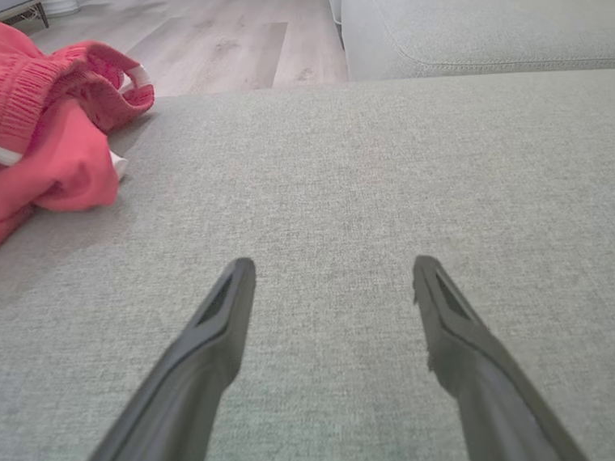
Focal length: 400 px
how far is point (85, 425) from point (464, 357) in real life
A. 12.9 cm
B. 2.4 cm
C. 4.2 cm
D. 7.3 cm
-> A
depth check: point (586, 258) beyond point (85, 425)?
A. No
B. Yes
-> B
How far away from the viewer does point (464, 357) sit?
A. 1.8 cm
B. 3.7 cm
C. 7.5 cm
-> C
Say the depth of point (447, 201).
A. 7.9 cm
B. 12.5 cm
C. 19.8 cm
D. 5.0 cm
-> C
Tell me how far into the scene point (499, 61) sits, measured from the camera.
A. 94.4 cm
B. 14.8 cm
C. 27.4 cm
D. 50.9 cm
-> D
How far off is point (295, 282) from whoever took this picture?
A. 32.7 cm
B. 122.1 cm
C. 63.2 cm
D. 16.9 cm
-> D
